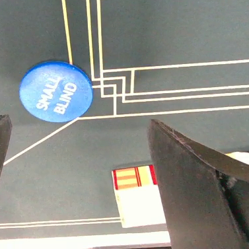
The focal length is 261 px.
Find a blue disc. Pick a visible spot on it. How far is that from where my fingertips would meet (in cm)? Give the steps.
Where the fingertips would meet: pixel (77, 123), depth ≈ 14.9 cm
Blue disc: pixel (55, 92), depth ≈ 17.3 cm
Ahead = object depth - fingertip depth = 17.3 - 14.9 = 2.4 cm
Right of the fingertips ≈ -1.5 cm
Down from the fingertips ≈ -1.8 cm
Total distance = √(ahead² + right² + down²) = √(2.4² + (-1.5)² + (-1.8)²) = 3.4 cm
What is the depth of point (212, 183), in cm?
7.2
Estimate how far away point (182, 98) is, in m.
0.18
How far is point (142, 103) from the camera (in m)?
0.18
